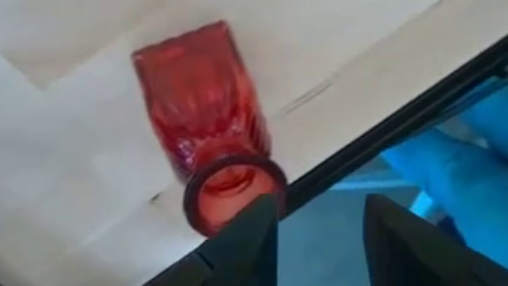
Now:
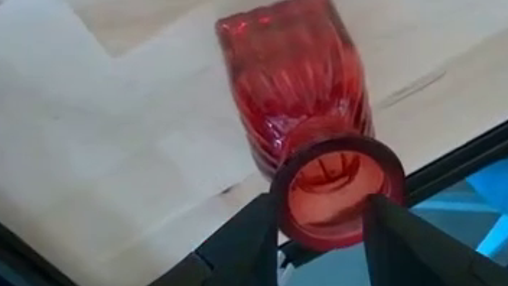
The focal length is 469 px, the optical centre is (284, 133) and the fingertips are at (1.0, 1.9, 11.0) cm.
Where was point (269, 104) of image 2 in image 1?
[178, 128]
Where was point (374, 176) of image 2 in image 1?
[265, 181]
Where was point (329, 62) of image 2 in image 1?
[227, 89]
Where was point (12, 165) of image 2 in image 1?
out of view
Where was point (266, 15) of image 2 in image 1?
[174, 46]
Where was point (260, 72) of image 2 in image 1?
[170, 100]
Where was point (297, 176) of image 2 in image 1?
[203, 187]
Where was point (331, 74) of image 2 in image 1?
[228, 99]
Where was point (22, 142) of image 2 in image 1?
out of view
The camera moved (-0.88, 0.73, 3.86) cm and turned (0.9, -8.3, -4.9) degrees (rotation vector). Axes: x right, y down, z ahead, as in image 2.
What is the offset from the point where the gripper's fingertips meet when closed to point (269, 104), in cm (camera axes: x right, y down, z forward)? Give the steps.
Same point in image 1: (178, 128)
Lens distortion: small
With the camera's turn undone = (178, 128) rotated by (-0.9, 8.3, 4.9) degrees = (248, 129)
Shift in y = 129 − 104 = 25 px
Pixels from centre = 129 − 133 = -4 px
Depth = (focal length × move down − pixels from centre × move ahead) / shift = (469 × 0.73 − (-4) × 3.86) / 25 = (342.37 − (-15.44)) / 25 = 357.81 / 25 = 14.3 cm
Right of the camera = (x − centre x) × depth / focal length = (269 − 284) × 14.3 / 469 = -0.5 cm
Down from the camera = (y − centre y) × depth / focal length = (104 − 133) × 14.3 / 469 = -0.9 cm
Offset = (right, down, depth) − fingertips = (-0.5, -0.9, 14.3) − (1.0, 1.9, 11.0) = (-1.5, -2.8, 3.3) cm
Would closing now pinch that exact spot? no
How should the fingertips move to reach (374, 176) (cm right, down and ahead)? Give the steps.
Same point in image 1: (265, 181)
Lens distortion: small
With the camera's turn undone = (265, 181) rotated by (-0.9, 8.3, 4.9) degrees = (329, 190)
Shift in x = 329 − 374 = -45 px
Pixels from centre = 329 − 284 = 45 px
Depth = (focal length × move right − pixels from centre × move ahead) / shift = (469 × (-0.88) − 45 × 3.86) / (-45) = (-412.72 − 173.7) / (-45) = -586.42 / (-45) = 13.0 cm
Right of the camera = (x − centre x) × depth / focal length = (374 − 284) × 13.0 / 469 = 2.5 cm
Down from the camera = (y − centre y) × depth / focal length = (176 − 133) × 13.0 / 469 = 1.2 cm
Offset = (right, down, depth) − fingertips = (2.5, 1.2, 13.0) − (1.0, 1.9, 11.0) = (1.5, -0.7, 2.0) cm
Would closing now pinch that exact spot? no
